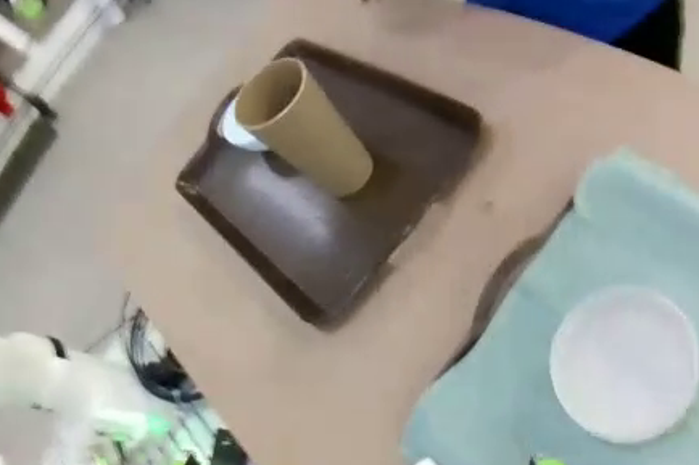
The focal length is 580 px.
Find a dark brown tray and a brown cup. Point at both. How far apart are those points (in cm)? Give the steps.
Dark brown tray: pixel (316, 245), depth ≈ 65.5 cm
Brown cup: pixel (292, 116), depth ≈ 52.0 cm
Gap across the image ≈ 10.6 cm
Depth gap = 65.5 - 52.0 = 13.5 cm
Total distance = √(gap across the image² + depth gap²) = √(10.6² + 13.5²) = 17.2 cm
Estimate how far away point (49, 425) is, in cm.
226.1
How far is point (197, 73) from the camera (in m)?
2.620
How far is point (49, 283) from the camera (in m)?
2.659
